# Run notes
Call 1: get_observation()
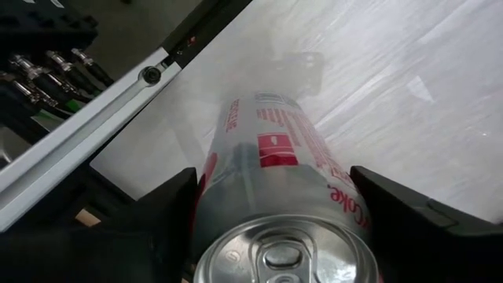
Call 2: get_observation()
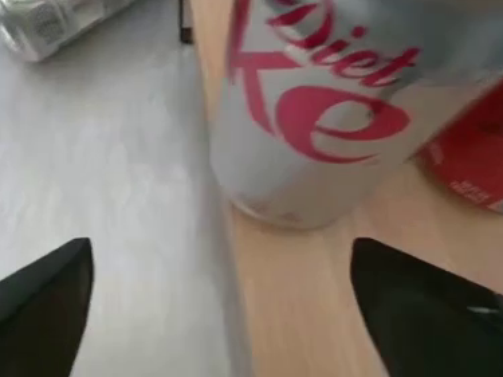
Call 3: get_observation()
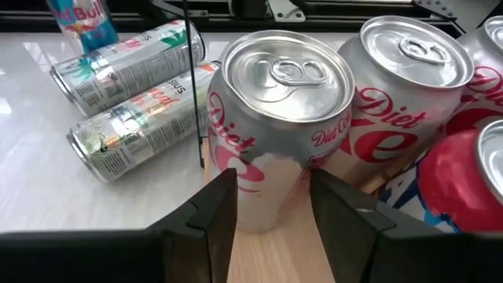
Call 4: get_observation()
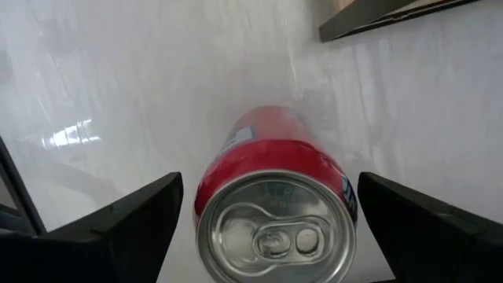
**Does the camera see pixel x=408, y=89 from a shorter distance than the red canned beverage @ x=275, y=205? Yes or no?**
No

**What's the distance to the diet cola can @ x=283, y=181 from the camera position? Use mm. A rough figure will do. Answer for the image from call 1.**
The camera is separated from the diet cola can @ x=283, y=181 by 76 mm.

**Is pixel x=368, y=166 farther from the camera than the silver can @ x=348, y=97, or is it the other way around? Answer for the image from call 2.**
Between pixel x=368, y=166 and the silver can @ x=348, y=97, the object deeper in the scene is pixel x=368, y=166.

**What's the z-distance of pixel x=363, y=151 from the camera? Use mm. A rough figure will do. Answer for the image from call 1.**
The distance from the camera to pixel x=363, y=151 comes out to 195 mm.

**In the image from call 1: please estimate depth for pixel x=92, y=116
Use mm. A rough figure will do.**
Pixel x=92, y=116 sits 136 mm from the camera.

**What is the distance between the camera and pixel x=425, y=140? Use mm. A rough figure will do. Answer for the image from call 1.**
Pixel x=425, y=140 has a depth from the camera of 192 mm.

